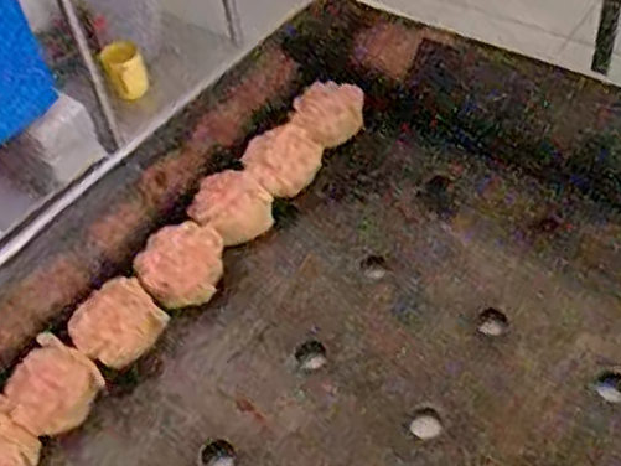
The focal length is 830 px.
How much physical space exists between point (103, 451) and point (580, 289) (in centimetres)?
24.8

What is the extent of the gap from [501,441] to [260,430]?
0.373 ft

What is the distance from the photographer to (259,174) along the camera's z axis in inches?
18.67

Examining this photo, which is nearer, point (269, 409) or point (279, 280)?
point (269, 409)

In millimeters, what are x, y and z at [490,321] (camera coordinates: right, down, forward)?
(93, 46, 429)

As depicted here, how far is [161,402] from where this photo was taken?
403mm

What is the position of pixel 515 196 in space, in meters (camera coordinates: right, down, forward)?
(0.115, -0.020, 0.464)

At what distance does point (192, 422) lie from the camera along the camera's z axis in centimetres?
39.8

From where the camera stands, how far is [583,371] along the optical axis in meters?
0.401

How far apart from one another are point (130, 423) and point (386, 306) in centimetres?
14.2

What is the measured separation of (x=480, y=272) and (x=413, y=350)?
0.195 feet

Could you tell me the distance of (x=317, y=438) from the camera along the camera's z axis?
39.5cm

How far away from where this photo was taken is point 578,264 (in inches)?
17.07

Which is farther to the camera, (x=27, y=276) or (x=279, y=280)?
(x=279, y=280)

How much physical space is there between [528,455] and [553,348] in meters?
0.058

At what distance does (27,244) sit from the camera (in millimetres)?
371

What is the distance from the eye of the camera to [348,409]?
0.405 meters

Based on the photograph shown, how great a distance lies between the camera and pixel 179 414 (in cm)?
40.0

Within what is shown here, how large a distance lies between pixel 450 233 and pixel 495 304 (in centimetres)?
5.1

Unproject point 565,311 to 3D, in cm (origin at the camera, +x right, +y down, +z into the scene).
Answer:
(13.0, 4.0, 42.1)
